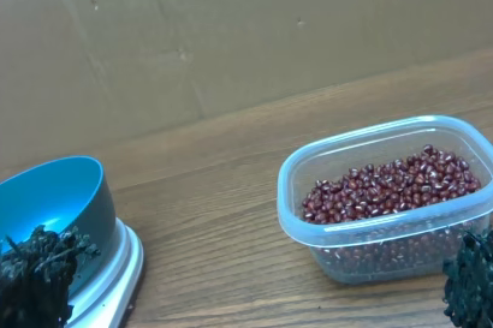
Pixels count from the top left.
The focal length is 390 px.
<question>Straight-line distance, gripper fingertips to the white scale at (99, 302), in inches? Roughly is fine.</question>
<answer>roughly 11 inches</answer>
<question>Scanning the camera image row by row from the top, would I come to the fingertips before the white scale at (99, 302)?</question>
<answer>Yes.</answer>
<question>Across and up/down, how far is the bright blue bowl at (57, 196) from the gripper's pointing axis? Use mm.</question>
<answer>Move 224 millimeters to the left and 181 millimeters down.</answer>
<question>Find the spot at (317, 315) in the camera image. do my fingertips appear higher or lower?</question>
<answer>The fingertips are higher in the camera image.</answer>
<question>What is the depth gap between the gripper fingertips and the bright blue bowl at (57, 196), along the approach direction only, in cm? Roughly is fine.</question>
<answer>Around 26 centimeters forward.</answer>
